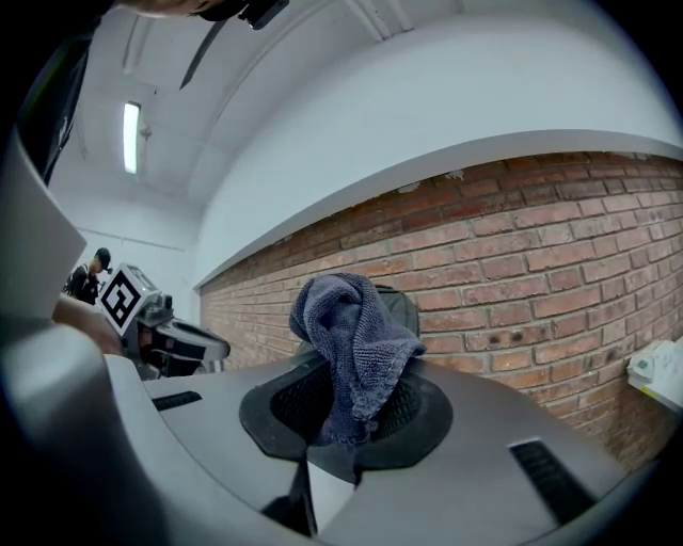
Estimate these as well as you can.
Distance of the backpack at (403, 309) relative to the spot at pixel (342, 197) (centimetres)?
38.2 cm.
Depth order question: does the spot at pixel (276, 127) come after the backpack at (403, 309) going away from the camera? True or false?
True.
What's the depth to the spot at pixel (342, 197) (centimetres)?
49.1 cm.
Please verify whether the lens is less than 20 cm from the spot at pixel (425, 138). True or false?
False.
